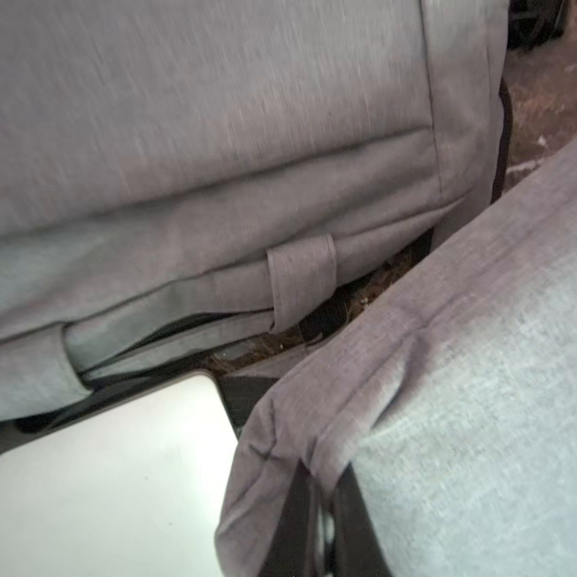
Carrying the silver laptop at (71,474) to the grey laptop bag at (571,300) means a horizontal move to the right in the frame.
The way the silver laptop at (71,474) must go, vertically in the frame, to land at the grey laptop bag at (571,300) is up.
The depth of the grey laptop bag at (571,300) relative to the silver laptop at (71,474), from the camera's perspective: closer.
